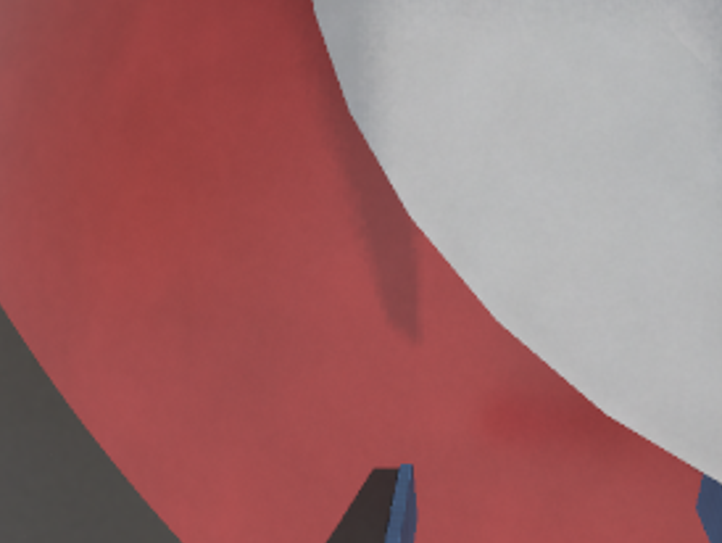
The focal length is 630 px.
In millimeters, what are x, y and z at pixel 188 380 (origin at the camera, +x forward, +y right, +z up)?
(171, -49, -30)

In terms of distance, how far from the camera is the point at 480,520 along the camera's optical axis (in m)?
0.128

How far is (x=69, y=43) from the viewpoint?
198 millimetres

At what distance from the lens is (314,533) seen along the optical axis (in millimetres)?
152

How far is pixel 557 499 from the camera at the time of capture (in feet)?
0.390

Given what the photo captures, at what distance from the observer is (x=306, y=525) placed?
0.153 m

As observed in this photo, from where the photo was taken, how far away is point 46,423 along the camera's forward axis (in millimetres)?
1620

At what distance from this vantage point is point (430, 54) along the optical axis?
10.8cm

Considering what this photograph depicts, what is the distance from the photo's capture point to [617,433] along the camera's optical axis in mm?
112

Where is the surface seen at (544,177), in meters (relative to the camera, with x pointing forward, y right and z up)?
(0.101, 0.030, 0.016)

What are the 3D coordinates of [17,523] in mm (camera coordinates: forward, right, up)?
(1821, -1201, -806)

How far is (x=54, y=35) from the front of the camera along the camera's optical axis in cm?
20.4
